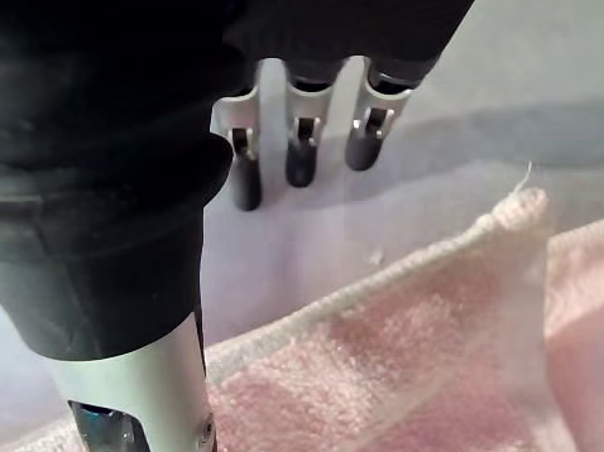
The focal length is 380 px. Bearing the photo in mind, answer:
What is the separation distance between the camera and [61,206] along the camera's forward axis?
0.05 meters

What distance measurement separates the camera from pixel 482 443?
171mm

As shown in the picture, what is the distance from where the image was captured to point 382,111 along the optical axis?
5.45 inches

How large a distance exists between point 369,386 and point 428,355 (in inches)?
1.20

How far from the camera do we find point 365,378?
0.522ft

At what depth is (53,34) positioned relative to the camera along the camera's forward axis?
0.126 ft

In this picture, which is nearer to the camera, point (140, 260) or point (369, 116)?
point (140, 260)

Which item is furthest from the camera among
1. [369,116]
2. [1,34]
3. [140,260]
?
[369,116]

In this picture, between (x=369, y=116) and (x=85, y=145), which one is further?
(x=369, y=116)

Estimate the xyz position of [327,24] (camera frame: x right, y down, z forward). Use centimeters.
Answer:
(0.5, -3.7, 7.2)

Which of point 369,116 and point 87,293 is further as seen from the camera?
point 369,116

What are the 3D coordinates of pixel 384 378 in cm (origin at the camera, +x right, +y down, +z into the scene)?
(3.5, 6.4, 16.1)

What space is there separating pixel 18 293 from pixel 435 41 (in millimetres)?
92

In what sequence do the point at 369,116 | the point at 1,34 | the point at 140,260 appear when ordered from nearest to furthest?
the point at 1,34 < the point at 140,260 < the point at 369,116

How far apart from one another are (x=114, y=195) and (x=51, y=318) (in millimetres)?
25

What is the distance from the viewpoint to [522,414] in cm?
17.8

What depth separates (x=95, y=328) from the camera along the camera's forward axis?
6.1 centimetres

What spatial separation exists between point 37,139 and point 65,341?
0.04m

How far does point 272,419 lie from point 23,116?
147mm

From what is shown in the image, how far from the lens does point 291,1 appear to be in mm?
62

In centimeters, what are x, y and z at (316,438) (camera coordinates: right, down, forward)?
(0.6, 8.7, 15.5)

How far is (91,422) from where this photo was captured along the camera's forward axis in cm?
6.9

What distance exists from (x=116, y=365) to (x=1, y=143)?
40mm
